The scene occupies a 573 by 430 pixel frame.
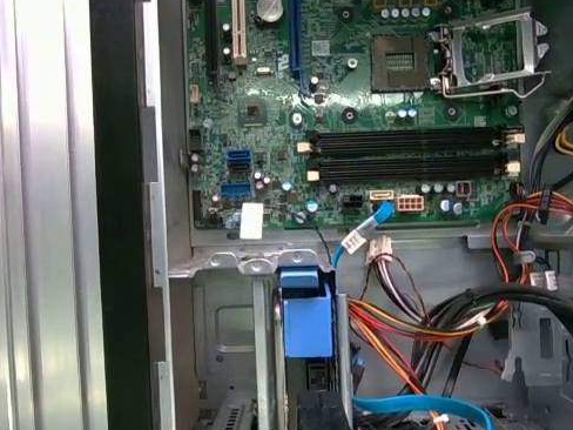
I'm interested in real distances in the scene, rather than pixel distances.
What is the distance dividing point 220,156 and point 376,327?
0.166 m

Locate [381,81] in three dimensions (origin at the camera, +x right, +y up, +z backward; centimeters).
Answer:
(7.0, 9.8, -34.6)

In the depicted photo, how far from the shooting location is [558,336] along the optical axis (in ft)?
0.973

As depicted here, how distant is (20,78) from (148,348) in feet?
0.959

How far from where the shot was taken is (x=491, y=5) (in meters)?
0.347

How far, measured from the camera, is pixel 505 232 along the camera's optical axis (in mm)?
329

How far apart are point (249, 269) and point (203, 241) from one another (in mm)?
155

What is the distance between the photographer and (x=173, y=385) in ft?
0.639

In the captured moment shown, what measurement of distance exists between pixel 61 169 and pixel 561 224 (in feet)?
1.209

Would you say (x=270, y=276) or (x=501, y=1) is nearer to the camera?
(x=270, y=276)

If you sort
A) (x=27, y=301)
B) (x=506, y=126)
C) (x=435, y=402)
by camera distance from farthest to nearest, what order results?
(x=27, y=301)
(x=506, y=126)
(x=435, y=402)

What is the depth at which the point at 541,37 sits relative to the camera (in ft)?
1.070

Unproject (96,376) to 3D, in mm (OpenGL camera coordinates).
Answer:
(-152, -130, -365)

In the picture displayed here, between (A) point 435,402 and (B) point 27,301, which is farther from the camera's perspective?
(B) point 27,301

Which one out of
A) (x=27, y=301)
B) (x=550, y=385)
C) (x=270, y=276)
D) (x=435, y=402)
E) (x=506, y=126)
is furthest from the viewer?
(x=27, y=301)

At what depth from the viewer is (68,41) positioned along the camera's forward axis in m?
0.373

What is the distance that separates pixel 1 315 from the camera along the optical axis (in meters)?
0.368

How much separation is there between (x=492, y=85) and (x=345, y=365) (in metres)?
0.237

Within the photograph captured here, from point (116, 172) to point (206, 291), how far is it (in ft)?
0.610

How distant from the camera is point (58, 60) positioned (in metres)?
0.373

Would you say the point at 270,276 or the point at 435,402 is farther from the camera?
the point at 435,402

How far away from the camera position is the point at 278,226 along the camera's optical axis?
0.348 metres

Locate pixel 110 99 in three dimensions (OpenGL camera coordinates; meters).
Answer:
(-0.072, 0.047, -0.192)
